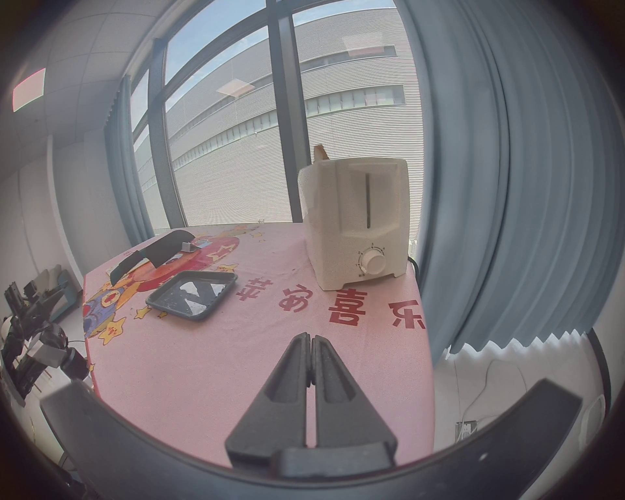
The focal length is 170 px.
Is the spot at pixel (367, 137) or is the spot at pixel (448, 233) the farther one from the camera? The spot at pixel (367, 137).
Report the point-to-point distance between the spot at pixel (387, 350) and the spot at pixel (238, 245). About 41.5 cm.
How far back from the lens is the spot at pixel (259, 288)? About 24.7 cm.
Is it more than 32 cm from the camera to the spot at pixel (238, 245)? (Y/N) Y.
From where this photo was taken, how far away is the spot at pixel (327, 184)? About 17.4 cm.
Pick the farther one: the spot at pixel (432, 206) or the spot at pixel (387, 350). The spot at pixel (432, 206).
